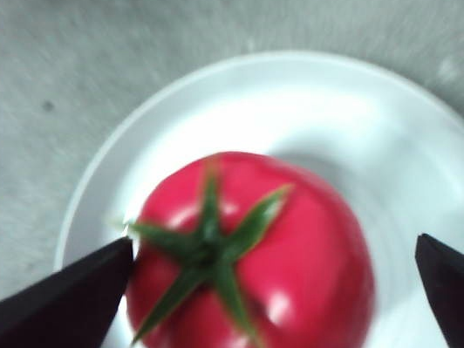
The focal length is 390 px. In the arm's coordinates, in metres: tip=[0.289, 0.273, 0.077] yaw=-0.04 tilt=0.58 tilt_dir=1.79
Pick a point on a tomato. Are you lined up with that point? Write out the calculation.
Tomato: at (252, 260)
Spot straight below the gripper: (278, 247)
Offset right in the picture ≈ -0.003 m
Offset up in the picture ≈ -0.002 m
Picture right, in the arm's axes = (cos(yaw), sin(yaw)) = (cos(-0.04), sin(-0.04)) = (0.999, -0.040)
Picture up, in the arm's axes = (-sin(yaw), cos(yaw)) = (0.040, 0.999)
Move = offset right * picture right + offset up * picture up = -0.003 * (0.999, -0.040) + (-0.002) * (0.040, 0.999) = (-0.003, -0.002) m
Goal = tip + move = (0.289, 0.273) + (-0.003, -0.002) = (0.286, 0.271) m
Length of the move = sqrt((-0.003)^2 + (-0.002)^2) = 0.004 m
Lined up (within 0.02 m)? 0.004 < 0.02, so yes
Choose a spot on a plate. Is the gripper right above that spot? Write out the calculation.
Plate: at (426, 146)
Spot straight below the gripper: (278, 247)
Offset right in the picture ≈ 0.055 m
Offset up in the picture ≈ 0.040 m
Picture right, in the arm's axes = (cos(yaw), sin(yaw)) = (cos(-0.04), sin(-0.04)) = (0.999, -0.040)
Picture up, in the arm's axes = (-sin(yaw), cos(yaw)) = (0.040, 0.999)
Move = offset right * picture right + offset up * picture up = 0.055 * (0.999, -0.040) + 0.040 * (0.040, 0.999) = (0.057, 0.038) m
Goal = tip + move = (0.289, 0.273) + (0.057, 0.038) = (0.346, 0.311) m
Length of the move = sqrt(0.057^2 + 0.038^2) = 0.069 m
Lined up (within 0.02 m)? 0.069 >= 0.02, so no
